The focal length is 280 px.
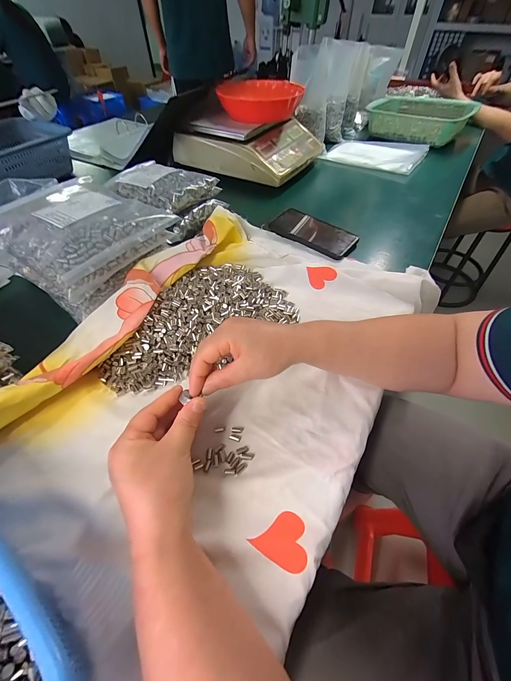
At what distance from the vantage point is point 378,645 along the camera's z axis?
30.1 cm

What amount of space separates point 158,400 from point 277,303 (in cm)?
23.2

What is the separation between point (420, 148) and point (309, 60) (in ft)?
1.227

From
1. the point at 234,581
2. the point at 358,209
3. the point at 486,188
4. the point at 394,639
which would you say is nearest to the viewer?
the point at 234,581

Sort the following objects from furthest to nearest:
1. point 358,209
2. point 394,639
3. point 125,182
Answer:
point 358,209, point 125,182, point 394,639

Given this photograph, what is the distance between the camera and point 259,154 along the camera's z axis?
630mm

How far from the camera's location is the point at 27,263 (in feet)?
1.270

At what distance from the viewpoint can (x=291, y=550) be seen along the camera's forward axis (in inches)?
9.10

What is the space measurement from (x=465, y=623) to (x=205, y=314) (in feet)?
1.566

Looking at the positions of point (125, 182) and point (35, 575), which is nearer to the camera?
point (35, 575)

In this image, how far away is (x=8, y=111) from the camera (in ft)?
2.562

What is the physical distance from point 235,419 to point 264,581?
13.9 cm

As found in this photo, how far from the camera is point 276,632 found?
0.672ft

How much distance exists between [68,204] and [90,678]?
49.6 cm

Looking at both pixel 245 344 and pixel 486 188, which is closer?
pixel 245 344

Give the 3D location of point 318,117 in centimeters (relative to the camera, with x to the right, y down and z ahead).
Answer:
(17.5, -62.2, 77.2)

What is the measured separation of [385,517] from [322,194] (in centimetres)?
83.0

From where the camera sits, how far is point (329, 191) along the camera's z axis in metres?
0.704

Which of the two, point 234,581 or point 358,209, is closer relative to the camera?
point 234,581

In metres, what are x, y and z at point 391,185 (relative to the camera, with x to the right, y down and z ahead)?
(0.340, -0.389, 0.695)

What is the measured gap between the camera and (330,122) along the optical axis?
0.852m

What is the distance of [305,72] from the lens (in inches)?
29.18

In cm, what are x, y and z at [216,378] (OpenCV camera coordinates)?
(-3.7, 3.7, 26.5)
